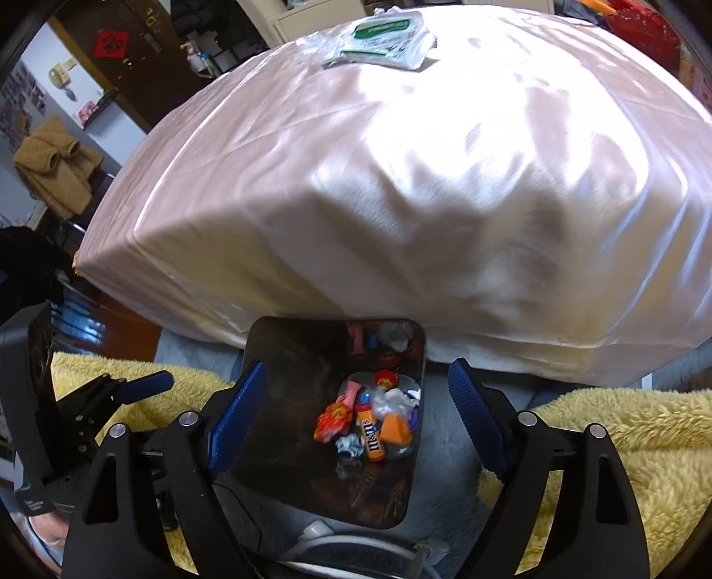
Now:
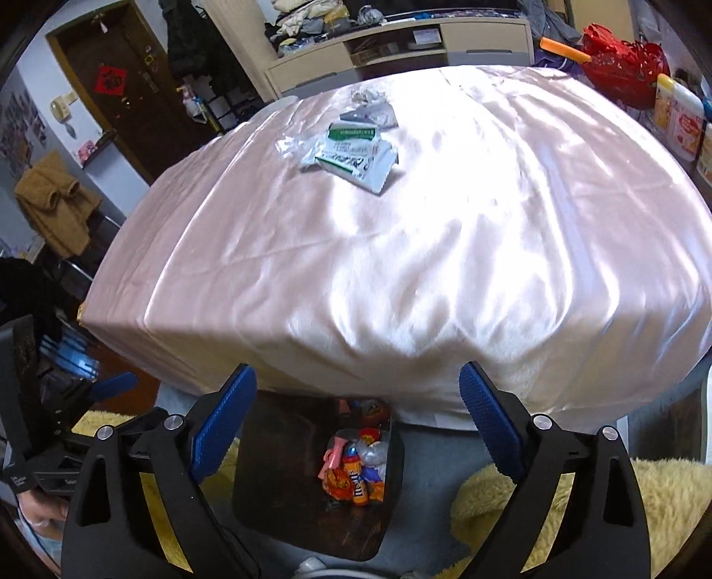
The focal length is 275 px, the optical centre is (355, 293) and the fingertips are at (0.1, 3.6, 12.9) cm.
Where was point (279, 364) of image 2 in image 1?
[293, 255]
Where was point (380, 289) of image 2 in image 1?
[432, 134]
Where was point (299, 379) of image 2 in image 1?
[315, 285]
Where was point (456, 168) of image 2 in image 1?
[498, 58]
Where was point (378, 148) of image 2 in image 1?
[415, 32]
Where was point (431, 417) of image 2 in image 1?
[462, 351]
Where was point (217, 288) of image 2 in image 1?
[221, 170]
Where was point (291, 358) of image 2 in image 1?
[311, 240]
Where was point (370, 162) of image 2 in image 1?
[406, 44]
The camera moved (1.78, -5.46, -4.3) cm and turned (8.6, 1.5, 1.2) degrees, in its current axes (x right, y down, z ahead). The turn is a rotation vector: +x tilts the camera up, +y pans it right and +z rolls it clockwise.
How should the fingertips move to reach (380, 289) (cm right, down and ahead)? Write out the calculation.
In image 1: (432, 134)
Lens distortion: too large to triangulate
Estimated depth: about 15.9 cm
Right of the camera = (x - centre x) * depth / focal length = (380 - 355) * 15.9 / 275 = 1.4 cm
Down from the camera = (y - centre y) * depth / focal length = (289 - 293) * 15.9 / 275 = -0.2 cm
Offset = (right, down, depth) - fingertips = (1.4, -0.2, 15.9) - (0.1, 3.6, 12.9) = (1.3, -3.8, 3.0) cm
Between the fingers? no
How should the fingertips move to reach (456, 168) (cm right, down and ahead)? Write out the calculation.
In image 1: (498, 58)
Lens distortion: too large to triangulate
Estimated depth: about 19.5 cm
Right of the camera: about 8.2 cm
Down from the camera: about -10.1 cm
Offset = (right, down, depth) - fingertips = (8.2, -10.1, 19.5) - (0.1, 3.6, 12.9) = (8.1, -13.7, 6.6) cm
Between the fingers? no
